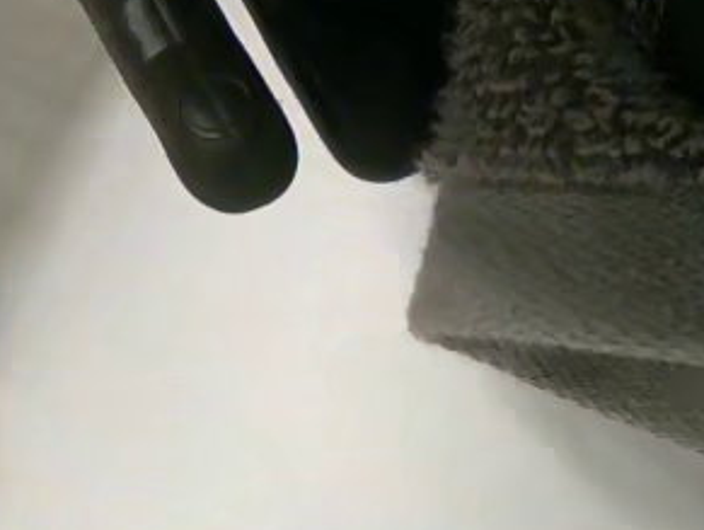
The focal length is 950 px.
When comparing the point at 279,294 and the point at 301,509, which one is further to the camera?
the point at 279,294

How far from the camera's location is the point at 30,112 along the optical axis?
0.636 metres

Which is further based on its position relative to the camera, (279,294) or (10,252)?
(10,252)

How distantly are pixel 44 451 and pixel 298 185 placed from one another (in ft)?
0.647

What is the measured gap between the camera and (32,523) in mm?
437

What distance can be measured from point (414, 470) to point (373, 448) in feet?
0.065

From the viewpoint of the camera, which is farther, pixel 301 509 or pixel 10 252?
pixel 10 252

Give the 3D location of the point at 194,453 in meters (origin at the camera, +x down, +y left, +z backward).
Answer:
(0.064, 0.052, -0.342)

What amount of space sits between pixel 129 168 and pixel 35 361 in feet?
0.368

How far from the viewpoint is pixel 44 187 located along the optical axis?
2.148 ft

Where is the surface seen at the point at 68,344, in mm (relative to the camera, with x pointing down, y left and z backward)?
(38, 137, -495)

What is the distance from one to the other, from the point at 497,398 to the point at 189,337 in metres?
0.178

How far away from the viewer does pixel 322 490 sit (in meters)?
0.274

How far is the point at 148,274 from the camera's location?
1.451 ft

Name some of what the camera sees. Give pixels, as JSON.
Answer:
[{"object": "towel", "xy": [671, 226]}]

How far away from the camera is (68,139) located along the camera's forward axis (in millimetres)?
650

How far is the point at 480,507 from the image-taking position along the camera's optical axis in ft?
0.733

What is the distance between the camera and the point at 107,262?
496mm
